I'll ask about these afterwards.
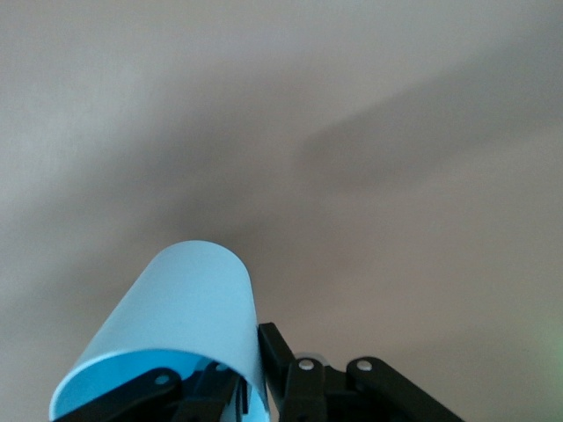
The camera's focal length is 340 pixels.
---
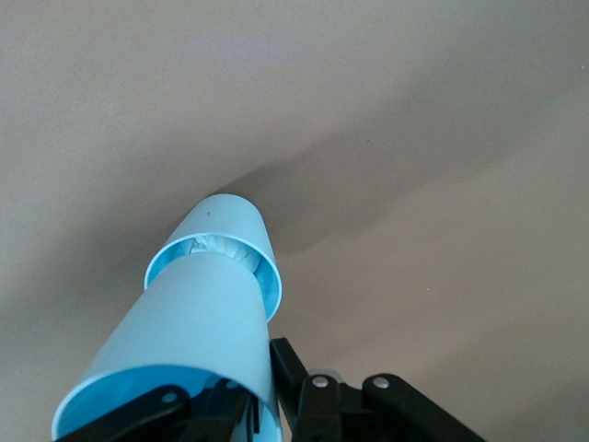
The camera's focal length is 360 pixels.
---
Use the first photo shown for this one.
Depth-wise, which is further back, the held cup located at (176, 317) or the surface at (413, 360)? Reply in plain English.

Probably the surface at (413, 360).

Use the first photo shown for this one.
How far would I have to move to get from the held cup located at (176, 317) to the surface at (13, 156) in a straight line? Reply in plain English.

~283 millimetres

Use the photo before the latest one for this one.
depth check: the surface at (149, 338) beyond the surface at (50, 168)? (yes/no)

No.

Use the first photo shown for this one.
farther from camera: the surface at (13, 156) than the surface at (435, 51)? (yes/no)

Yes.

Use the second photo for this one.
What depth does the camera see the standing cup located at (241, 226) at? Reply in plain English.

Estimated at 199 millimetres.

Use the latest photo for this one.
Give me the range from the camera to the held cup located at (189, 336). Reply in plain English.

The held cup located at (189, 336) sits about 113 millimetres away.

